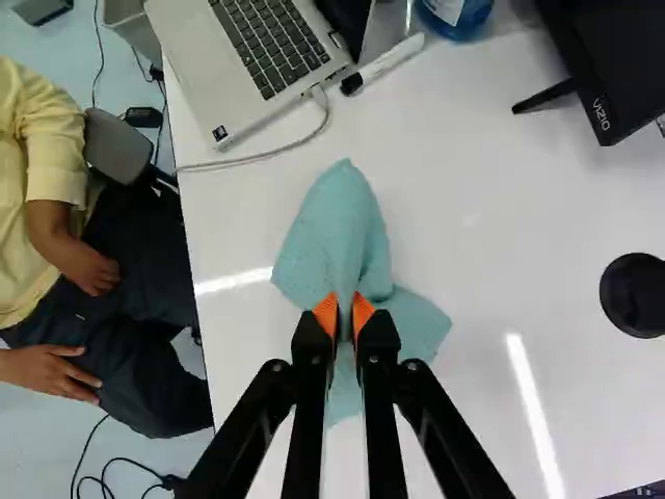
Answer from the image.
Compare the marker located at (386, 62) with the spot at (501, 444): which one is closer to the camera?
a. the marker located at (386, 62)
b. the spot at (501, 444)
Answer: b
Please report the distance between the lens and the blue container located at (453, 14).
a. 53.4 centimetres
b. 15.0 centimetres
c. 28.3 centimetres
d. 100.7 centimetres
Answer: c
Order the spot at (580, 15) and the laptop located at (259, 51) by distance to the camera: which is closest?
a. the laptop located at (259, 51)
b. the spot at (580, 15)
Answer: b
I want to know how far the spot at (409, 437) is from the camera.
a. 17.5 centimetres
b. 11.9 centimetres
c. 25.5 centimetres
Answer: c
